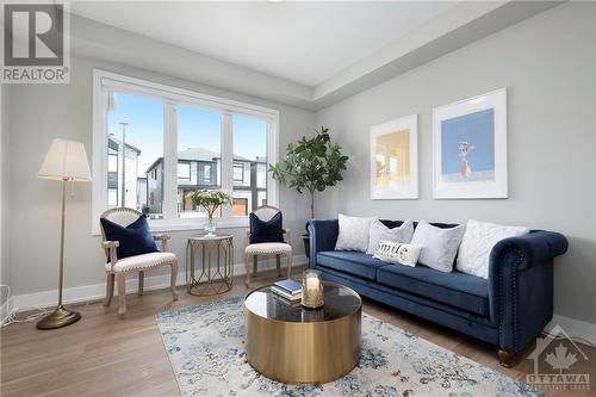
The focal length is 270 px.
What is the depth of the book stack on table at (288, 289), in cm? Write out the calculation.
Edges: (273, 282), (302, 297)
Real size ≈ 23.1 cm
Apparent size = √((302 - 273)² + (297 - 282)²) = 33 px
Distance from the camera = focal length · real size / apparent size = 270 · 23.1 / 33 = 189.0 cm
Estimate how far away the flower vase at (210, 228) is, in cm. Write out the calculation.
Edges: (210, 217), (209, 237)
Real size ≈ 24.7 cm
Apparent size = √((210 - 209)² + (237 - 217)²) = 20 px
Distance from the camera = focal length · real size / apparent size = 270 · 24.7 / 20 = 333.4 cm
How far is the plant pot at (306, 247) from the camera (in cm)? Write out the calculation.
Edges: (304, 234), (308, 258)
Real size ≈ 35.2 cm
Apparent size = √((308 - 304)² + (258 - 234)²) = 24 px
Distance from the camera = focal length · real size / apparent size = 270 · 35.2 / 24 = 396.0 cm
